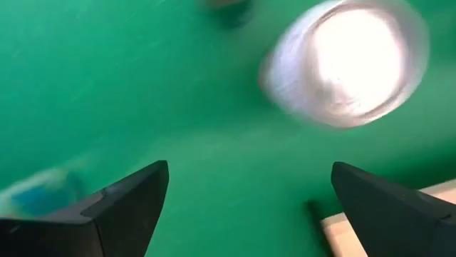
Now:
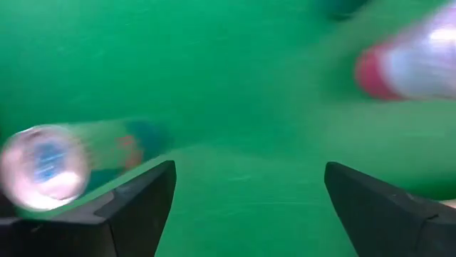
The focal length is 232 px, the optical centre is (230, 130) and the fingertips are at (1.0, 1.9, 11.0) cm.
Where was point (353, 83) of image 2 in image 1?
[259, 93]
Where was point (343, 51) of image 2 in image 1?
[243, 61]
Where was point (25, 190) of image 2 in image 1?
out of view
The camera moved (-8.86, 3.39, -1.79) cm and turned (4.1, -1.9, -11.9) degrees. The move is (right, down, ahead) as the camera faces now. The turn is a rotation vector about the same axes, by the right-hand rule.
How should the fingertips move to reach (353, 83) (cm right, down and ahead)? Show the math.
Match in image 1: (259, 93)
Lens distortion: small
Corrected for the turn = (259, 93) rotated by (-4.1, 1.9, 11.9) degrees = (272, 117)
Parallax in x = 272 − 353 = -81 px
Pixels from centre = 272 − 230 = 42 px
Depth = (focal length × move right − pixels from centre × move ahead) ÷ parallax = (232 × (-8.86) − 42 × (-1.79)) ÷ (-81) = (-2055.52 − (-75.18)) ÷ (-81) = -1980.34 ÷ (-81) = 24.4 cm
Right of the camera ≈ 13.1 cm
Down from the camera ≈ -5.0 cm
From the fingertips = (right, down, depth) − fingertips = (13.1, -5.0, 24.4) − (1.0, 1.9, 11.0) = (12.1, -6.9, 13.4) cm
Between the fingers? no
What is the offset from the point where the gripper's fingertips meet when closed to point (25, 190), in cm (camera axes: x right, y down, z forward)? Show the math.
Match in image 1: out of view, so can't triangulate
Estimated depth ≈ 14.6 cm
Right of the camera ≈ -13.1 cm
Down from the camera ≈ 3.8 cm
From the fingertips = (right, down, depth) − fingertips = (-13.1, 3.8, 14.6) − (1.0, 1.9, 11.0) = (-14.1, 1.9, 3.6) cm
Between the fingers? no
